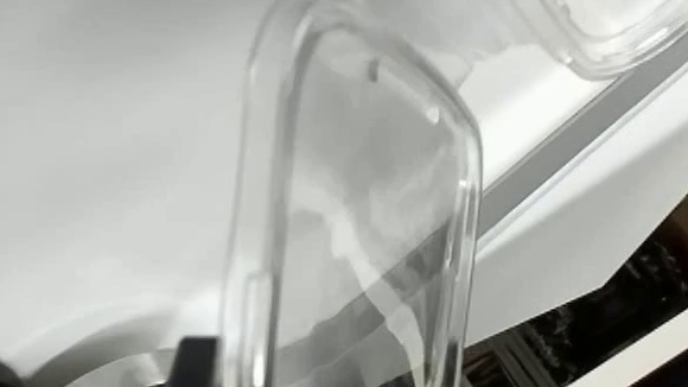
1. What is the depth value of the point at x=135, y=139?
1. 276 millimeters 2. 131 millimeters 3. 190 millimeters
1
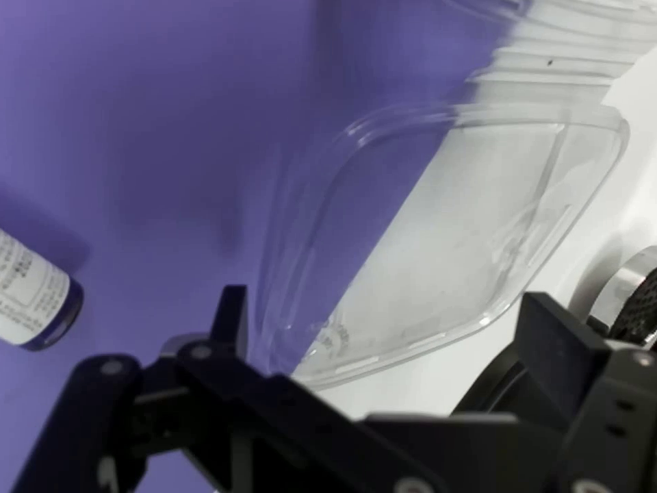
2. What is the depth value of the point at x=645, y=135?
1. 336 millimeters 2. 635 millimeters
1
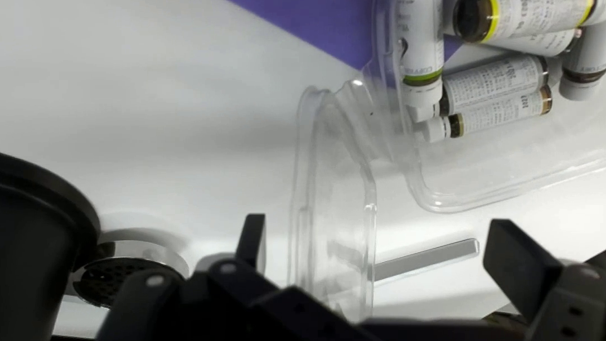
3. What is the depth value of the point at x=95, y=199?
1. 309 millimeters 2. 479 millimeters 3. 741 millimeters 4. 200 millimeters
1
